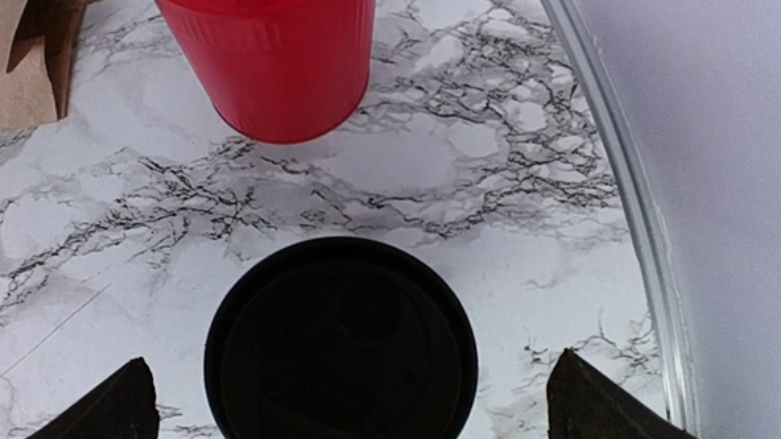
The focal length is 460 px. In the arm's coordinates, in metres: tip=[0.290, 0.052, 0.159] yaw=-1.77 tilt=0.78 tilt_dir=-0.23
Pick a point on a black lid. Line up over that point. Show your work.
Black lid: pixel (339, 365)
Where the gripper would land: (348, 372)
Error right in the picture ≈ -0.002 m
Error up in the picture ≈ 0.002 m
Picture right, in the arm's axes = (cos(yaw), sin(yaw)) = (cos(-1.77), sin(-1.77)) = (-0.198, -0.980)
Picture up, in the arm's axes = (-sin(yaw), cos(yaw)) = (0.980, -0.198)
Move = error right × picture right + error up × picture up = -0.002 × (-0.198, -0.980) + 0.002 × (0.980, -0.198) = (0.002, 0.002) m
New position = tip + move = (0.290, 0.052) + (0.002, 0.002) = (0.292, 0.054) m
Length of the move = √(0.002² + 0.002²) = 0.003 m
Already lined up (within 0.02 m)? 0.003 < 0.02, so yes
